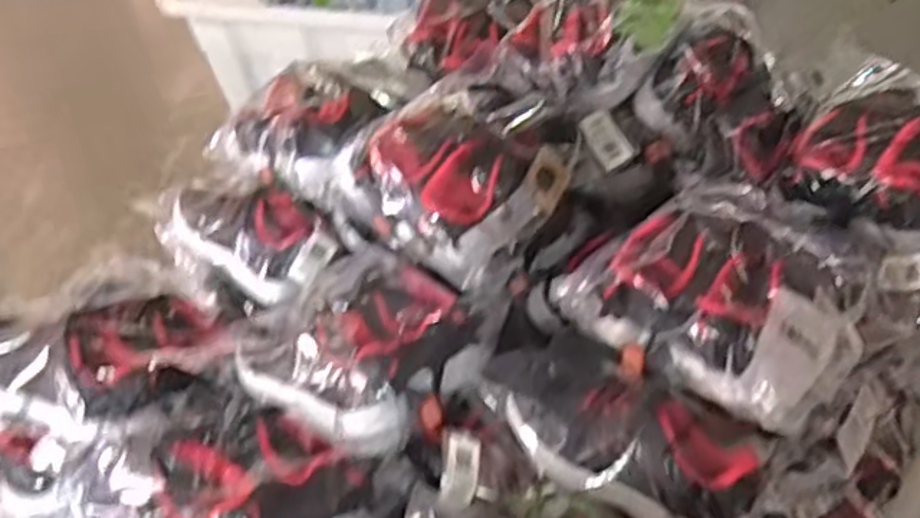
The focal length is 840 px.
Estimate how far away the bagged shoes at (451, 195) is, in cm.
73.8
